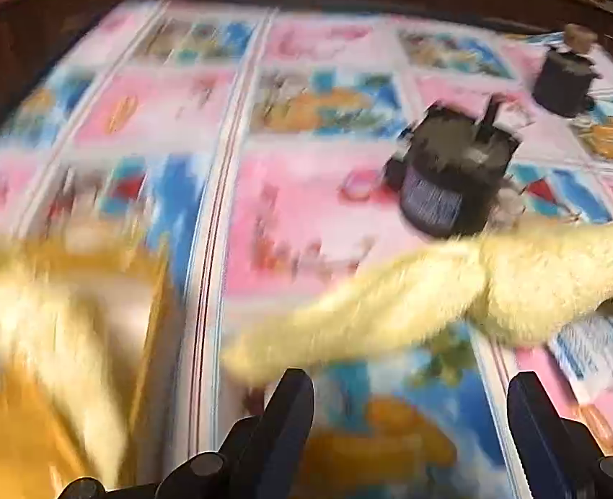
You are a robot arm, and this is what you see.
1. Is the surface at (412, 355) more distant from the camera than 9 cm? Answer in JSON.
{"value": true}
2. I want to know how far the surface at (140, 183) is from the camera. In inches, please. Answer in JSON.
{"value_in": 11}
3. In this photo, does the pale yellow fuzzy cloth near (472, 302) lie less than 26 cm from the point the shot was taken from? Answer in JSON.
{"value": true}
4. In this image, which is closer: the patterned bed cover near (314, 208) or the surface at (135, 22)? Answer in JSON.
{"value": "patterned bed cover near (314, 208)"}
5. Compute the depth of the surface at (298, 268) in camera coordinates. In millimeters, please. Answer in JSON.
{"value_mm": 242}
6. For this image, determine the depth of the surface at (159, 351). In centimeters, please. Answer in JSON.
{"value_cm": 17}
